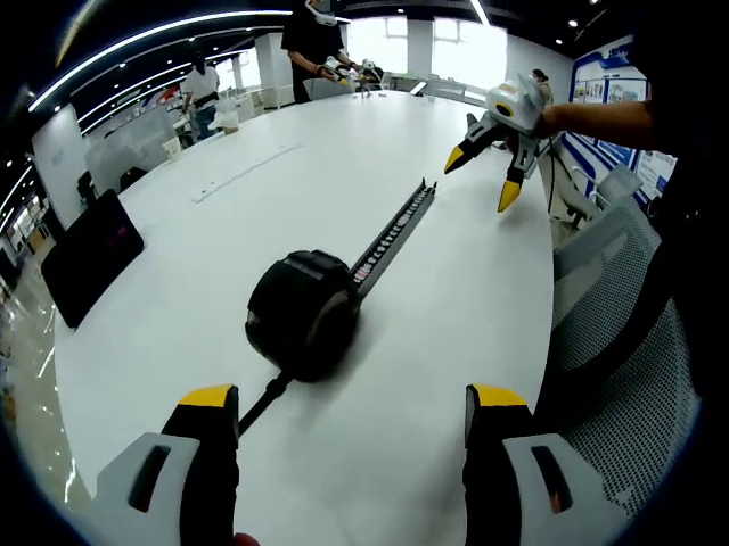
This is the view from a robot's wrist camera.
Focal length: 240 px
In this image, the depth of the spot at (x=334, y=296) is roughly 15 cm.
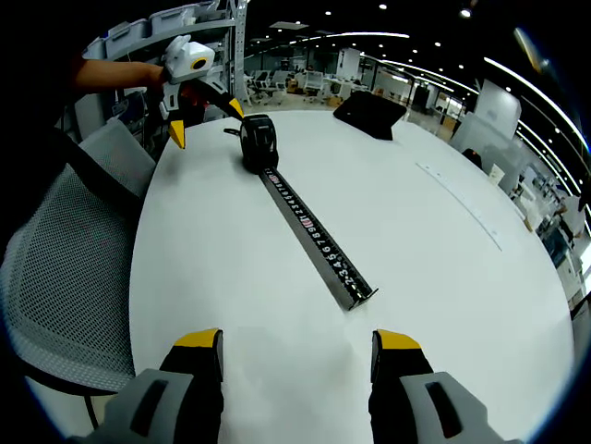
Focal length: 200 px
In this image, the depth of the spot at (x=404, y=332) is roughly 15 cm.
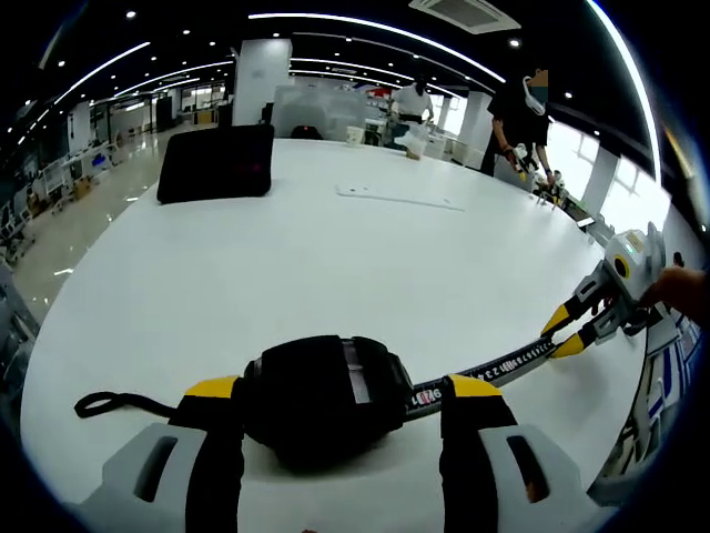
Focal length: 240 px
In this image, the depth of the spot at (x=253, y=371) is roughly 9 cm.
